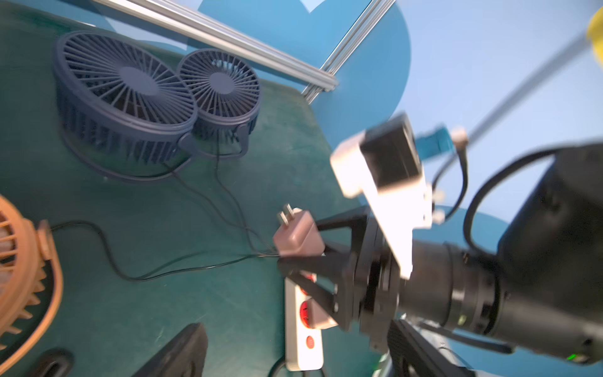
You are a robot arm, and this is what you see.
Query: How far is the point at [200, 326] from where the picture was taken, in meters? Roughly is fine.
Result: About 0.09 m
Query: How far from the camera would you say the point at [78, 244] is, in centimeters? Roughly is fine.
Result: About 22 cm
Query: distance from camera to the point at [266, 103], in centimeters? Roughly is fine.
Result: About 53 cm
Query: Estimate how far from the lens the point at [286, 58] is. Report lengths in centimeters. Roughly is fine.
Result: About 53 cm
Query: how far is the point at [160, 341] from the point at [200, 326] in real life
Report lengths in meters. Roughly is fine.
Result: About 0.20 m
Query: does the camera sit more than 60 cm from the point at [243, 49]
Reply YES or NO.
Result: NO
